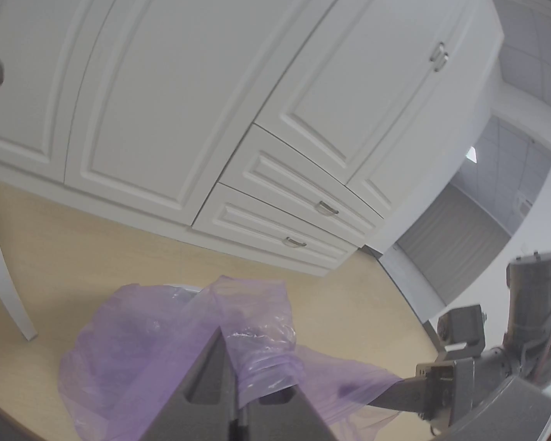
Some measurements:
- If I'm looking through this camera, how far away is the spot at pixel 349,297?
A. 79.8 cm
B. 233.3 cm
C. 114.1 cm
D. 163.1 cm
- C
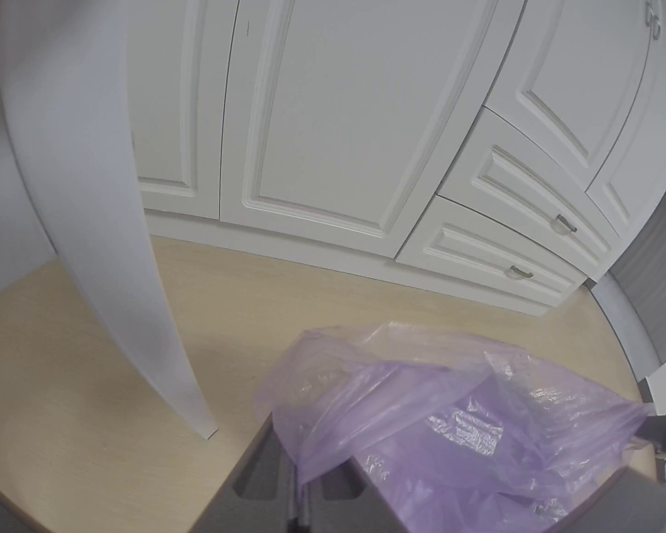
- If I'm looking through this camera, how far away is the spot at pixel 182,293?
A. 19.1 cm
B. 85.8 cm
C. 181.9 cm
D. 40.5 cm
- D
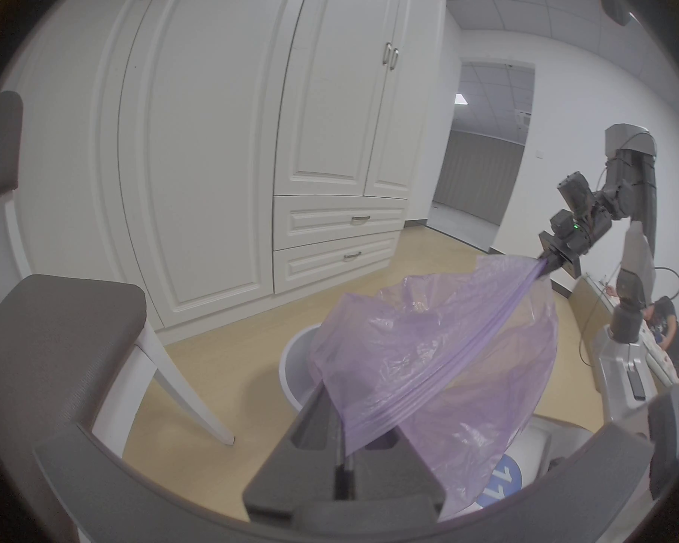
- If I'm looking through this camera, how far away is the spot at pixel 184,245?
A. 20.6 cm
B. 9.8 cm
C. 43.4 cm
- C
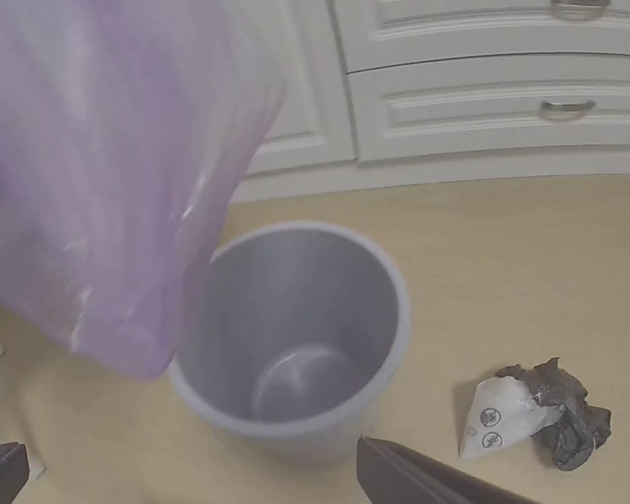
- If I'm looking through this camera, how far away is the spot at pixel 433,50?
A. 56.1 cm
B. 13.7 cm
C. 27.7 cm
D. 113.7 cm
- A
